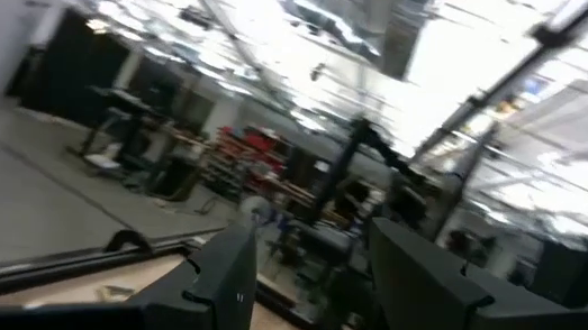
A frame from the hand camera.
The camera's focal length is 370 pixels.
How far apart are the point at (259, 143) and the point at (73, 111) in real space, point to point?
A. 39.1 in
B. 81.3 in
B. 81.3 in
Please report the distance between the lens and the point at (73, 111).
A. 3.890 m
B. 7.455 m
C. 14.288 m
A. 3.890 m
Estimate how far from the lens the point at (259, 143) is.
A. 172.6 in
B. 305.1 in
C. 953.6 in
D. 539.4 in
A. 172.6 in
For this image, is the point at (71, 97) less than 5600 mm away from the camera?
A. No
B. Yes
B. Yes
